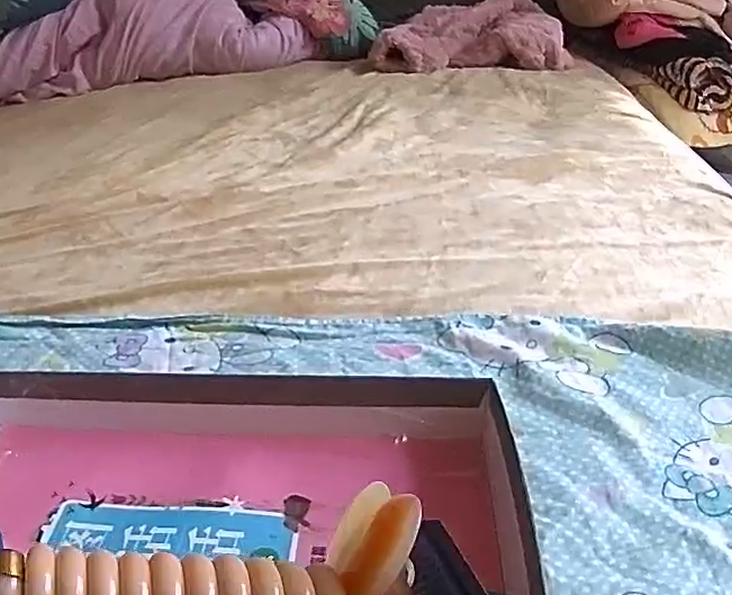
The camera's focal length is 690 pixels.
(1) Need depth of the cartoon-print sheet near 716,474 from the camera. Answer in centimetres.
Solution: 33.9 cm
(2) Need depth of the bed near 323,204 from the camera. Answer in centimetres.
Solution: 68.9 cm
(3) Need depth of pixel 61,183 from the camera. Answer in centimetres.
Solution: 79.7 cm
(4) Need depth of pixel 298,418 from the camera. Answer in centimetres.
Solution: 36.3 cm
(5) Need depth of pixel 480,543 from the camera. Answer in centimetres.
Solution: 30.0 cm
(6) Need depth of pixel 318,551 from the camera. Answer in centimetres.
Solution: 29.1 cm
